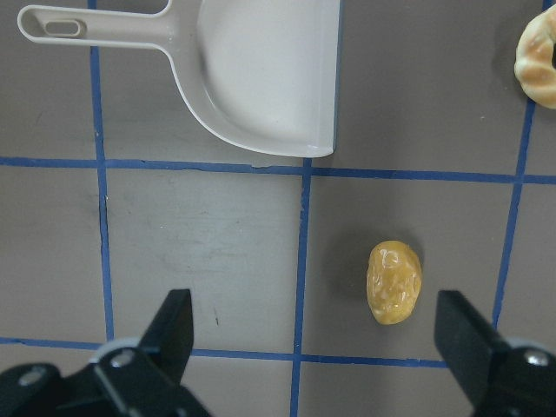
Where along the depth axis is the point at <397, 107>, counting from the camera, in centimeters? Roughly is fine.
45
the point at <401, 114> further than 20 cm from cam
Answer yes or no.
yes
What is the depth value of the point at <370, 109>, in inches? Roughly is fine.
18
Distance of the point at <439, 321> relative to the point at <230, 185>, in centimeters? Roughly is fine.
35
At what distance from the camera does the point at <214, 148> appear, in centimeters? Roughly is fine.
46
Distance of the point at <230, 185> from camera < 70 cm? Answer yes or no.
yes
